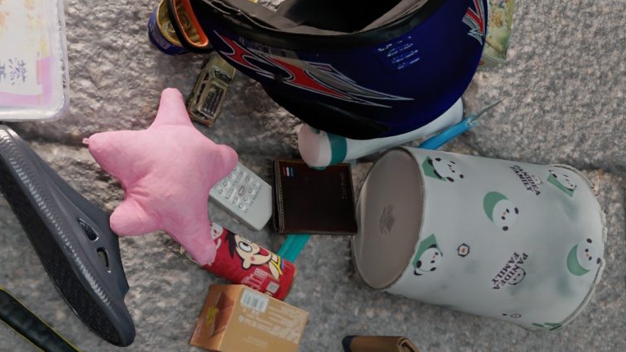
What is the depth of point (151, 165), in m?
0.786
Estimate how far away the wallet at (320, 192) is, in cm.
95.8
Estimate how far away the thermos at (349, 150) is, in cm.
96.6
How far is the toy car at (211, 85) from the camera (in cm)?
91.1
